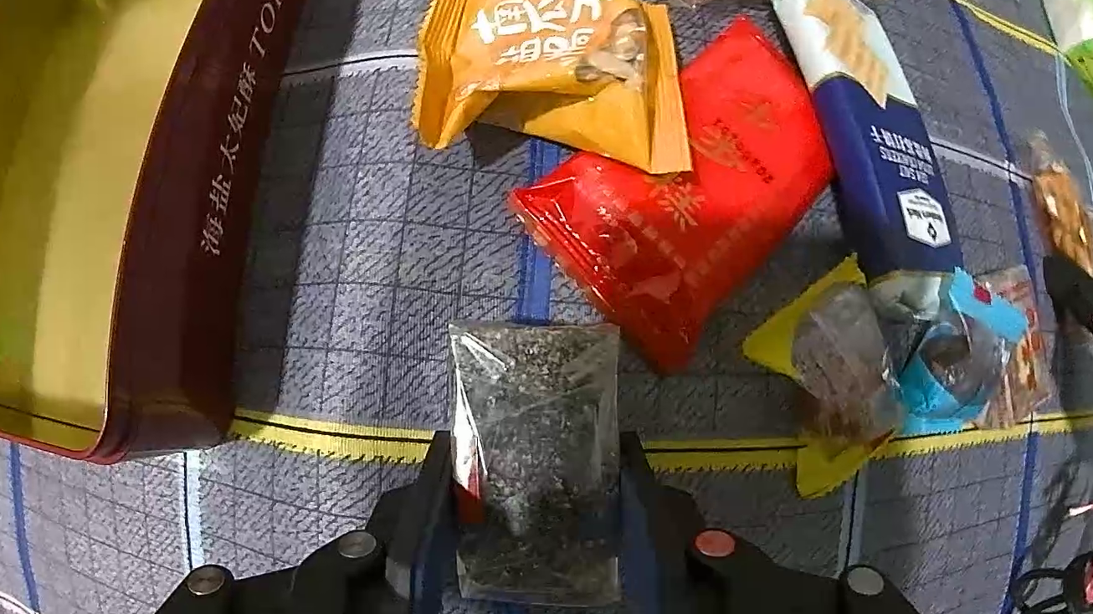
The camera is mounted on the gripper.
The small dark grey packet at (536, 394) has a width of 0.034 m.
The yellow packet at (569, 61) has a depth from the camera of 0.108 m.
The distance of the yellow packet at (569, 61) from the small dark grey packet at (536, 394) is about 0.075 m.
